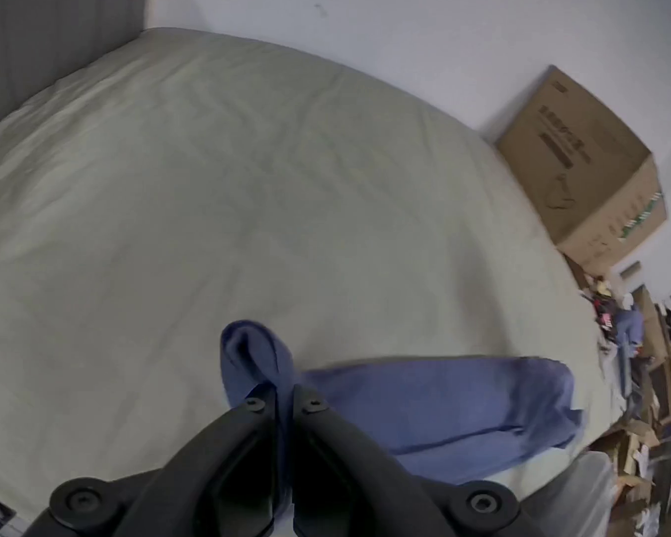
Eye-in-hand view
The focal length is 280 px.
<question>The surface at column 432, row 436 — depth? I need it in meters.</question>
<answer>0.260</answer>
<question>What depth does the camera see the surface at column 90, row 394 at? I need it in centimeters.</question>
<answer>15.8</answer>
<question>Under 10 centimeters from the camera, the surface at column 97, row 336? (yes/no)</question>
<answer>No</answer>
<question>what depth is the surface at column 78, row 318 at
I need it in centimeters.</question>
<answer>18.2</answer>
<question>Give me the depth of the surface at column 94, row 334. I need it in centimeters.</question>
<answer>18.4</answer>
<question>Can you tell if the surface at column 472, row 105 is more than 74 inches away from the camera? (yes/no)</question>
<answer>No</answer>
